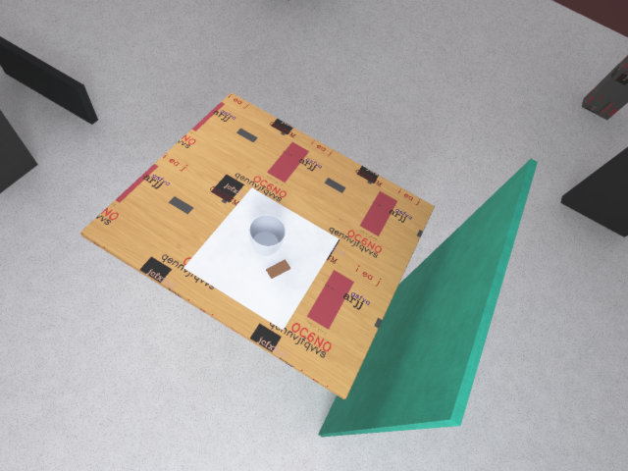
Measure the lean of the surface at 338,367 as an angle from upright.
90°

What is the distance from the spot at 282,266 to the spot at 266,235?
10.9 cm

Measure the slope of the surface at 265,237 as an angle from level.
0°

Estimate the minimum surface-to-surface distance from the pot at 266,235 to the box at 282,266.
3.0 cm

